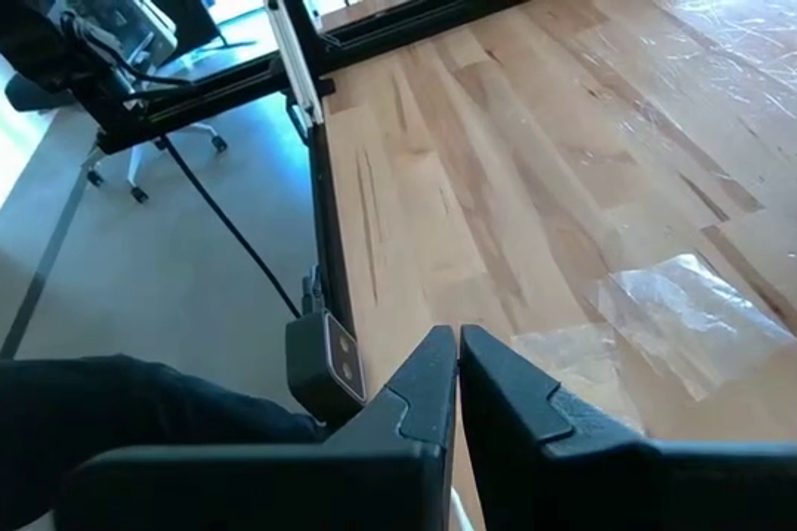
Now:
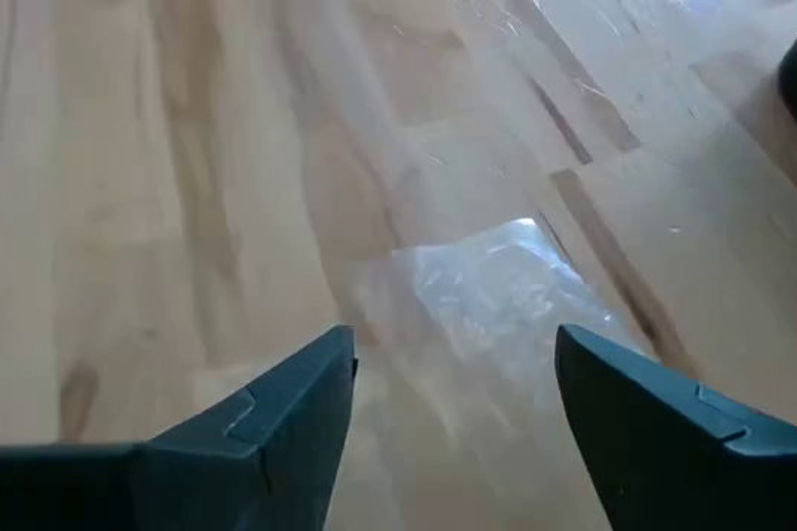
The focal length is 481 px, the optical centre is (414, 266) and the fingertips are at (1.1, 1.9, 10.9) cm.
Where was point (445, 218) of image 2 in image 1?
[637, 256]
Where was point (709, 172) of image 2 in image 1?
out of view
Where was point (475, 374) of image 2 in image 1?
[667, 333]
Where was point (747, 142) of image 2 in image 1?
out of view
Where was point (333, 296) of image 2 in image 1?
[576, 300]
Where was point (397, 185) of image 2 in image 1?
[604, 242]
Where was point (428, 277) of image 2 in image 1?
[631, 286]
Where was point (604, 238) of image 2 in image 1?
[740, 262]
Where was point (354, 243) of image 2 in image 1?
[584, 273]
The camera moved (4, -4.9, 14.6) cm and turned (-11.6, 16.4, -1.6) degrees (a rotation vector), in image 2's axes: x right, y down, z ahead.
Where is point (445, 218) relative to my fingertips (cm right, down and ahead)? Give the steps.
In image 1: (637, 256)
Lens distortion: small
Without the rotation = (637, 256) rotated by (11.6, -16.4, 1.6) degrees = (490, 165)
Parallax in y = 165 - 218 = -53 px
Pixels from centre = 165 - 266 = -101 px
Depth = (focal length * move down - pixels from centre * move ahead) / parallax = (481 * (-4.9) - (-101) * 14.6) / (-53) = (-2356.9 - (-1474.6)) / (-53) = -882.3 / (-53) = 16.6 cm
Right of the camera = (x - centre x) * depth / focal length = (445 - 414) * 16.6 / 481 = 1.1 cm
Down from the camera = (y - centre y) * depth / focal length = (218 - 266) * 16.6 / 481 = -1.7 cm
From the fingertips = (right, down, depth) - fingertips = (1.1, -1.7, 16.6) - (1.1, 1.9, 10.9) = (0.0, -3.6, 5.7) cm
If I closed now, would that point be between the fingertips? no
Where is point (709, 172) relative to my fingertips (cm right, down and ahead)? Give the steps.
In image 1: out of view, so can't triangulate
Depth: about 18.3 cm
Right of the camera = (x - centre x) * depth / focal length = (709 - 414) * 18.3 / 481 = 11.2 cm
Down from the camera = (y - centre y) * depth / focal length = (172 - 266) * 18.3 / 481 = -3.6 cm
From the fingertips = (right, down, depth) - fingertips = (11.2, -3.6, 18.3) - (1.1, 1.9, 10.9) = (10.1, -5.5, 7.4) cm
If I closed now, would that point be between the fingertips? no
